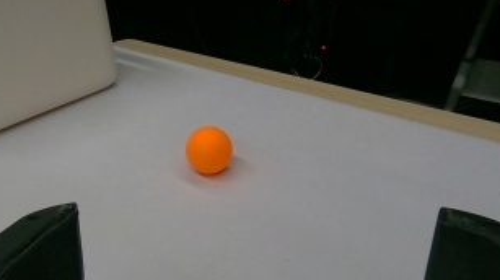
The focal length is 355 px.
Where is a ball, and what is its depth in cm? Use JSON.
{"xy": [209, 149], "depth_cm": 28.7}
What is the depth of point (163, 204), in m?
0.280
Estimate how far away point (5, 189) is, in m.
0.306
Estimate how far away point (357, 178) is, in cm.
29.5
